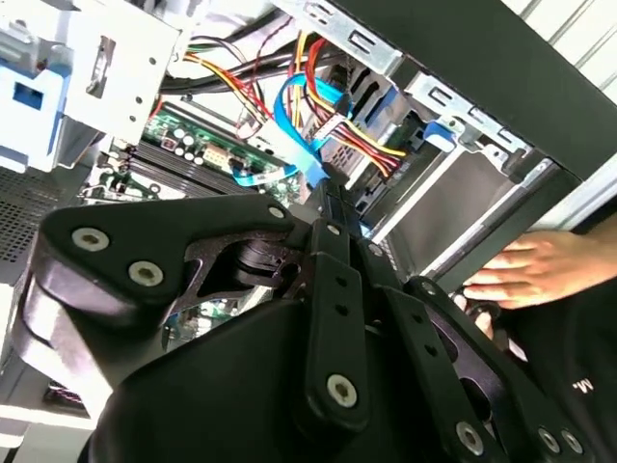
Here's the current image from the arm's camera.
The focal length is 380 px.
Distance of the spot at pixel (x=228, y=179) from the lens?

about 37.0 centimeters

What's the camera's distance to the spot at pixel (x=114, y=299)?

about 6.5 centimeters

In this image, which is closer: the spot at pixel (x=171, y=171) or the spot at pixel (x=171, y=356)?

the spot at pixel (x=171, y=356)

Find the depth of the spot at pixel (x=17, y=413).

about 32.1 centimeters

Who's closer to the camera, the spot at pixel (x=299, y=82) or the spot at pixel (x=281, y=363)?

the spot at pixel (x=281, y=363)

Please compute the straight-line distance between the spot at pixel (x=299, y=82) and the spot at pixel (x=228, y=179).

about 17.8 centimeters

